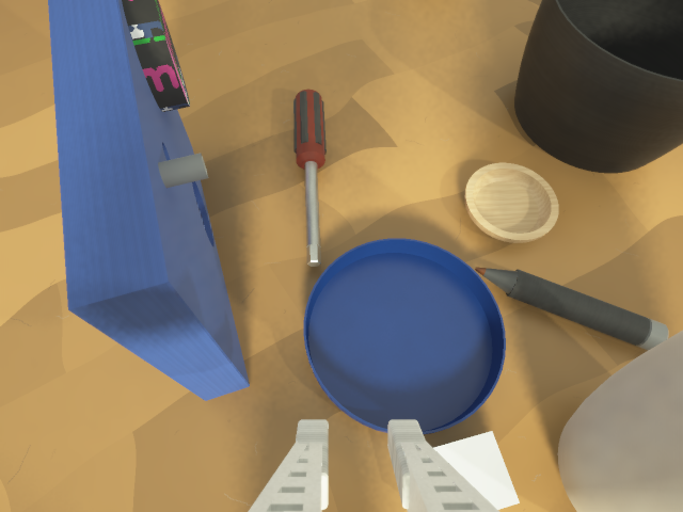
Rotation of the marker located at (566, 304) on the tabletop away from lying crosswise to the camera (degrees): 23
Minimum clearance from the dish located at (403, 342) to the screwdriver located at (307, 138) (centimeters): 0.6
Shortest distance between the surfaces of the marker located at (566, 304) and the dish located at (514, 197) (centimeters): 1.7
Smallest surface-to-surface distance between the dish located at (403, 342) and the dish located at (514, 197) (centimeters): 2.8
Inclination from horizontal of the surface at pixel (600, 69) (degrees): 89
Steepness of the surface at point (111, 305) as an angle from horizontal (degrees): 90
